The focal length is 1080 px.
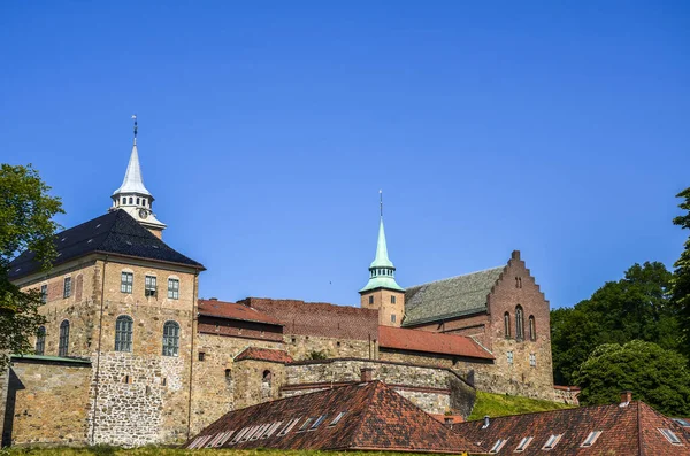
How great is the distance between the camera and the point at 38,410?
190 ft

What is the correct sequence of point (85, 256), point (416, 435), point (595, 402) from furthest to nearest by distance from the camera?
point (595, 402), point (85, 256), point (416, 435)

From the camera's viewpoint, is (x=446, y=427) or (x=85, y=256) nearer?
(x=446, y=427)

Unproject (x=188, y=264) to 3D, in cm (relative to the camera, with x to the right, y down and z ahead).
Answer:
(-967, 227, 6669)

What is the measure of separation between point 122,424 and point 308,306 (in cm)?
1949

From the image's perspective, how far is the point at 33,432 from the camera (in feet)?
188

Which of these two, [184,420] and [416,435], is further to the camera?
[184,420]

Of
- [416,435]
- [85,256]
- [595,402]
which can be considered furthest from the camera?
[595,402]

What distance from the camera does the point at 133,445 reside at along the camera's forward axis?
202ft

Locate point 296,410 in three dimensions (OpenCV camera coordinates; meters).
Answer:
(-2.39, 8.93, 52.84)

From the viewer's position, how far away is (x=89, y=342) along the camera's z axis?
202 feet

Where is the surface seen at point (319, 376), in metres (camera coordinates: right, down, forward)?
(-1.67, 9.57, 69.81)

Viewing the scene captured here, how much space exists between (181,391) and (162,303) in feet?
17.5

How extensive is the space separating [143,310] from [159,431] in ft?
23.4

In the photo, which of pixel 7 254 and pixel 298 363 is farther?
pixel 298 363

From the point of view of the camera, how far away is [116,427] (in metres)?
61.3

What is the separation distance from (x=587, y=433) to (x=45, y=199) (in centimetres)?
2715

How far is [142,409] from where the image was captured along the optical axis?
62719mm

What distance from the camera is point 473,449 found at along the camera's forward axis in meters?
47.3

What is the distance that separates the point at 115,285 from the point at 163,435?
925 centimetres

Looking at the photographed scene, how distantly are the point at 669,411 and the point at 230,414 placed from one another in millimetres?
31852

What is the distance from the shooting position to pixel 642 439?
4525 cm

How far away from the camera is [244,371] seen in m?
67.4
